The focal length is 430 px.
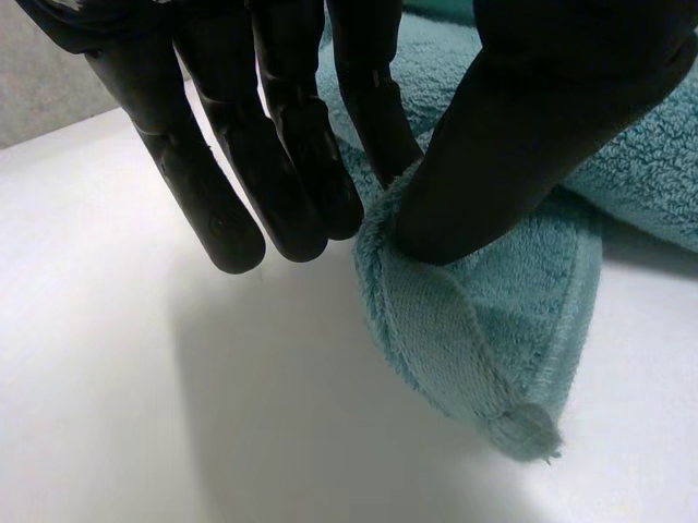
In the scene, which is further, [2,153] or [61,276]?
[2,153]

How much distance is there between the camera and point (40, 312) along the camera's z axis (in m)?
0.313

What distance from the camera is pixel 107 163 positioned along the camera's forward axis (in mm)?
441

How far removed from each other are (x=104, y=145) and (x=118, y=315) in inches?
10.22

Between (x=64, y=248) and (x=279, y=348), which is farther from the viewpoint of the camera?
(x=64, y=248)

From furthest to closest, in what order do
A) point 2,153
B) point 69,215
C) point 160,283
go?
1. point 2,153
2. point 69,215
3. point 160,283

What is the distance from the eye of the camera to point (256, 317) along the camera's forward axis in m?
0.278

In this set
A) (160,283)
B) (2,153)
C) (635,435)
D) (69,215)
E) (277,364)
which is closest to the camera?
(635,435)

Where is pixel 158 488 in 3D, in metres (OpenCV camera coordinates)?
(-0.099, 0.116, 0.219)

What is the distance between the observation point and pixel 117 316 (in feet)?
0.985

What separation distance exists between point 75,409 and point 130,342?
1.92 inches

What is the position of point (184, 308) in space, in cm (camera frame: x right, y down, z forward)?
(-11.4, 3.0, 29.5)

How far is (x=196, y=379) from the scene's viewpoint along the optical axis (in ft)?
0.842

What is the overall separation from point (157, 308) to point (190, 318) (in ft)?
0.099

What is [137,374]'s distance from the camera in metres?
0.267

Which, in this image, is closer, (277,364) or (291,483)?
(291,483)

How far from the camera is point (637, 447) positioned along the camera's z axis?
0.194 metres

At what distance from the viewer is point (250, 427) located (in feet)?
0.758

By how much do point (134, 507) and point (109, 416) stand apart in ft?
0.194

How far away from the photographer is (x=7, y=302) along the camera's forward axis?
1.058ft

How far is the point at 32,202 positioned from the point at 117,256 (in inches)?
5.59

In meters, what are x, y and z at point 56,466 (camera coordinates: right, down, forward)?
(-0.164, 0.113, 0.237)
